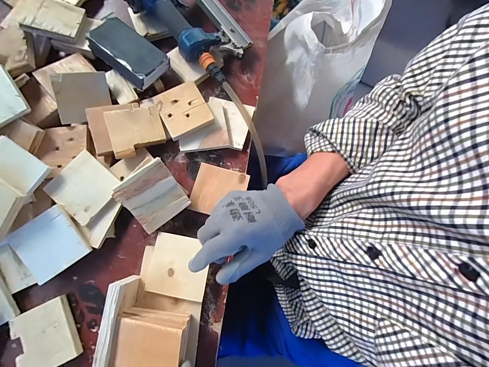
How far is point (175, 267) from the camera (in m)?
0.396
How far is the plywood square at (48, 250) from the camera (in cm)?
39.7
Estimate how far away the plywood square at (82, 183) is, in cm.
42.0
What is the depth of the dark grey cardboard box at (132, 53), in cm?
47.2
